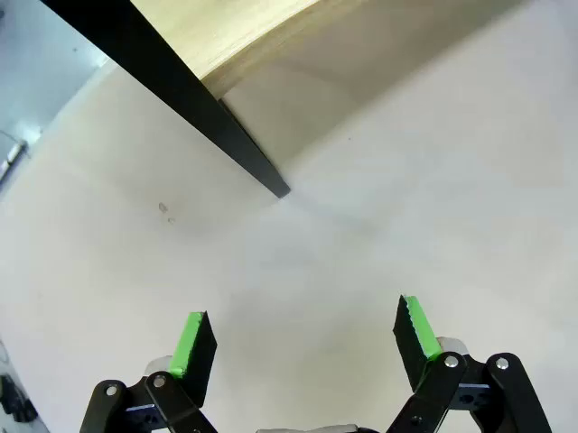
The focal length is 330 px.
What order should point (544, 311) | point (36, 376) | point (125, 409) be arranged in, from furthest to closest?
point (36, 376) > point (544, 311) > point (125, 409)

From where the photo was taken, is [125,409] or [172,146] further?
[172,146]

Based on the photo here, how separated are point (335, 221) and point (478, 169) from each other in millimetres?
123

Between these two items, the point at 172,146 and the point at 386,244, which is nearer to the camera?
the point at 386,244

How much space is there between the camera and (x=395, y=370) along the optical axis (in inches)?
8.76

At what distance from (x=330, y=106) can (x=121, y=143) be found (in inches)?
7.58

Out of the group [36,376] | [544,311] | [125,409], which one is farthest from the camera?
[36,376]

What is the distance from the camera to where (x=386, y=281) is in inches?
9.06

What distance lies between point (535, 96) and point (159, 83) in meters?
0.306

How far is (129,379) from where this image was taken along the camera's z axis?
252 mm

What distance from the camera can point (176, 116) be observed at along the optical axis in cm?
26.7

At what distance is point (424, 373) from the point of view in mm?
92

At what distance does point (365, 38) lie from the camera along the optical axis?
25.0 cm

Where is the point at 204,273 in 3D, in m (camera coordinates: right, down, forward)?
(-0.067, 0.041, 0.250)

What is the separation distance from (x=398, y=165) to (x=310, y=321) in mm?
135

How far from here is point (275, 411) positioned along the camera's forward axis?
23.2 cm

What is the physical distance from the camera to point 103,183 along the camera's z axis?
0.893 ft

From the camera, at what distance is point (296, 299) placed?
0.782 feet

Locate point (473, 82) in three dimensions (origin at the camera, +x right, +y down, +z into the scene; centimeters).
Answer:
(15.8, -11.9, 23.3)

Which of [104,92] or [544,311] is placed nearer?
[544,311]

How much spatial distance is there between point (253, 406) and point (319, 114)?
24.1 centimetres

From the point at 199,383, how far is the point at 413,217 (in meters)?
0.188

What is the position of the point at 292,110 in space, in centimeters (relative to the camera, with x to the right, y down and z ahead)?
(0.2, -8.9, 25.2)
